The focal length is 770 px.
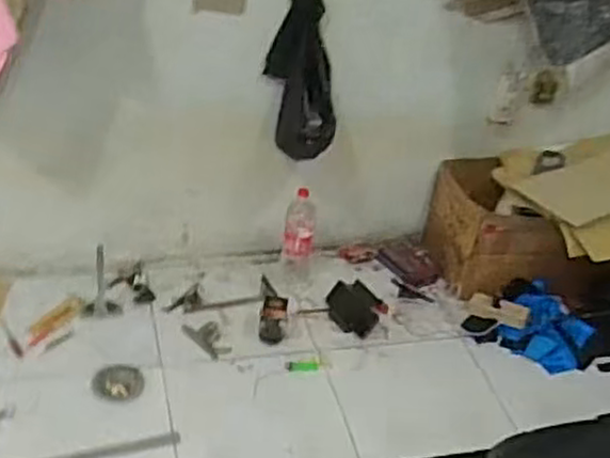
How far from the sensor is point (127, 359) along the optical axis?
71.65 inches

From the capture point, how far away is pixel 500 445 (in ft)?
5.528

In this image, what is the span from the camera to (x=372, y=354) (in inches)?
76.21

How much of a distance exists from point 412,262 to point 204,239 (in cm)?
60.4

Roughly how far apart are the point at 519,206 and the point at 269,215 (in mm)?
704

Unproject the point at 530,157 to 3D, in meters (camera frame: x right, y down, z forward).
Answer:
(0.618, -0.196, 2.174)

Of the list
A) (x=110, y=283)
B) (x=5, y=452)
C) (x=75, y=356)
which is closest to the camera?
(x=5, y=452)

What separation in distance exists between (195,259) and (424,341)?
2.132 ft

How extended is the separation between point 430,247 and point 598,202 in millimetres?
470

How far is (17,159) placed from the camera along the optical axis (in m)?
1.813

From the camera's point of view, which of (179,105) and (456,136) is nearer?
(179,105)

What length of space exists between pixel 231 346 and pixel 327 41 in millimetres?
770

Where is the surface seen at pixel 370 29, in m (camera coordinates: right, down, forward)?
(0.153, -0.470, 1.851)

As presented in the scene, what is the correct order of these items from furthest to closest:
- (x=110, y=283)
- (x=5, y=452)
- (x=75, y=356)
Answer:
(x=110, y=283), (x=75, y=356), (x=5, y=452)

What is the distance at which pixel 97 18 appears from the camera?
1.692 meters

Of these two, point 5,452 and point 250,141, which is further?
point 250,141

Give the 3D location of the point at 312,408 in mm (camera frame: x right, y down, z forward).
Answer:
(18, 414, 1778)

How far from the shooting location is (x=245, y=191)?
2050mm

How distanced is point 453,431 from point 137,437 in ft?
2.309

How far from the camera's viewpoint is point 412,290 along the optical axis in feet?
6.985

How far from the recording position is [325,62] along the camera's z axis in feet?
6.079

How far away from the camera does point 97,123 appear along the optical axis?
184.3cm

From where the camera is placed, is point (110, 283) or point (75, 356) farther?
point (110, 283)
